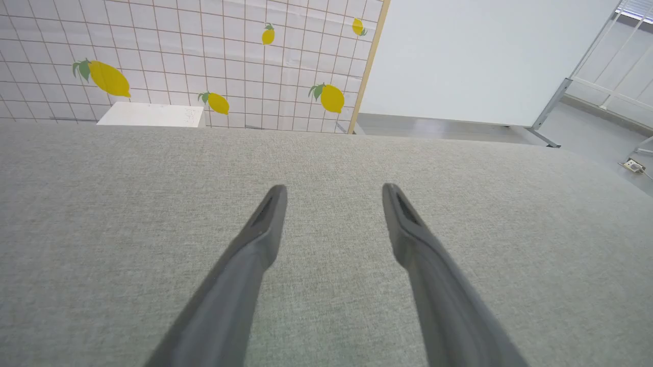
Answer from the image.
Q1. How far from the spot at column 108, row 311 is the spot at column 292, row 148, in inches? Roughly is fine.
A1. 7

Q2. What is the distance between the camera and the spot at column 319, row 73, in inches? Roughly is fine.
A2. 29

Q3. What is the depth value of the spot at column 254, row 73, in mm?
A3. 685

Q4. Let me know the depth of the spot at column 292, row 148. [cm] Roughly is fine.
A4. 26

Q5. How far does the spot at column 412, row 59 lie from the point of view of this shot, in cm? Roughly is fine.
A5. 95

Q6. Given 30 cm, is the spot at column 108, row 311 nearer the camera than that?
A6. Yep

